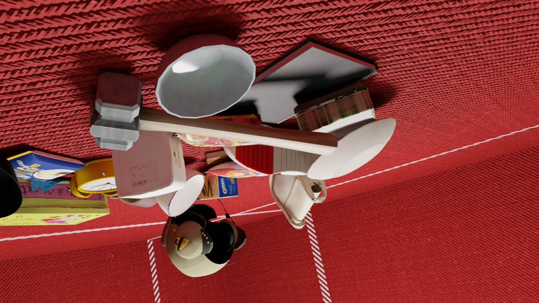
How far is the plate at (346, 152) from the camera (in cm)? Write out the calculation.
Edge pixels: (310, 178), (395, 119)
Real size ≈ 19.1 cm
Apparent size = √((395 − 310)² + (178 − 119)²) = 103 px
Focal length ≈ 390 px
Distance = focal length × real size ÷ apparent size = 390 × 19.1 ÷ 103 = 72.3 cm
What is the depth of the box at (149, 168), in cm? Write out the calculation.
Edge pixels: (112, 164), (184, 164)
Real size ≈ 11.8 cm
Apparent size = 184 − 112 = 72 px
Distance = focal length × real size ÷ apparent size = 390 × 11.8 ÷ 72 = 63.9 cm
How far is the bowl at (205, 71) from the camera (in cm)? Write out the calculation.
Edge pixels: (156, 76), (255, 76)
Real size ≈ 10.4 cm
Apparent size = 255 − 156 = 99 px
Distance = focal length × real size ÷ apparent size = 390 × 10.4 ÷ 99 = 41.0 cm
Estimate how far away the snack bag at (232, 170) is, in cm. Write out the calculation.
Edge pixels: (208, 170), (266, 175)
Real size ≈ 13.3 cm
Apparent size = √((266 − 208)² + (175 − 170)²) = 58 px
Distance = focal length × real size ÷ apparent size = 390 × 13.3 ÷ 58 = 89.4 cm
